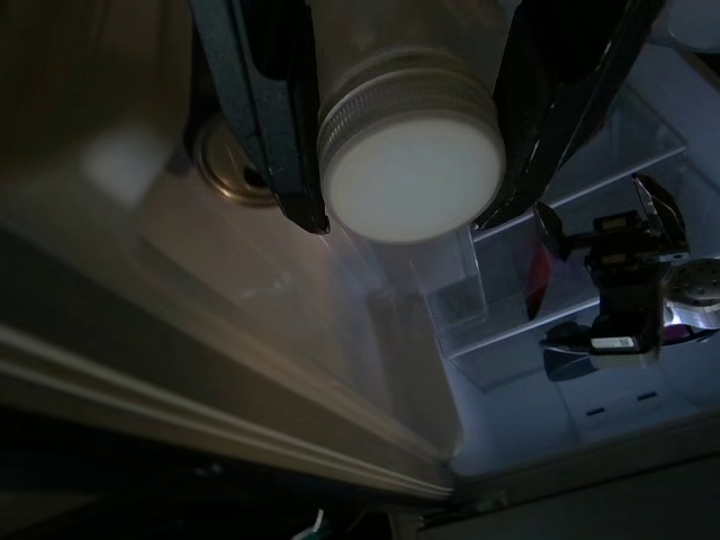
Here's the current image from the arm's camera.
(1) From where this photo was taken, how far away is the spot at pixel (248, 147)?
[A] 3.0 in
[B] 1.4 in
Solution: A
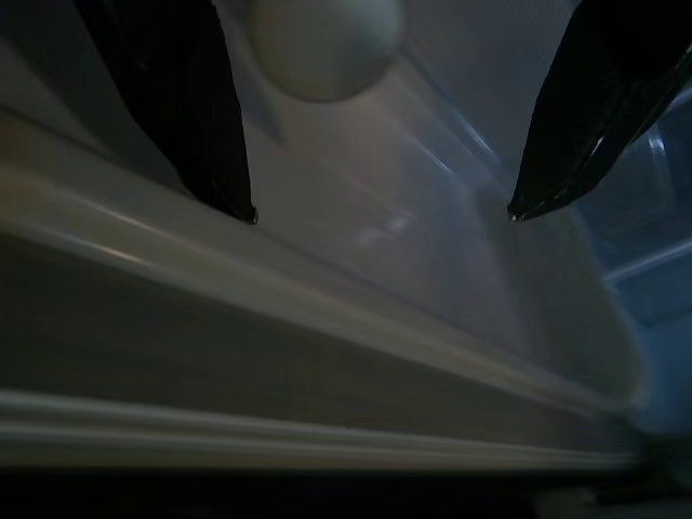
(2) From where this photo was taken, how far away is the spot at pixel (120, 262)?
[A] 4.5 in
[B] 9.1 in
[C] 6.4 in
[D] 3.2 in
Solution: D
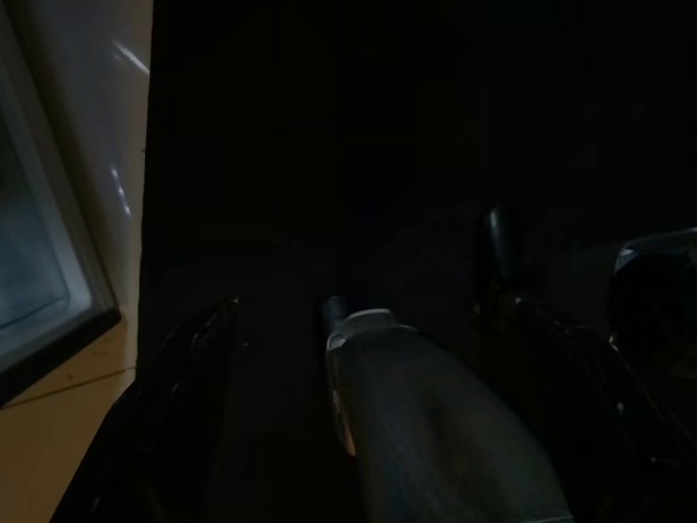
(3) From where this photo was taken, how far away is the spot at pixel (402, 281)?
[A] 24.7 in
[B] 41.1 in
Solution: A
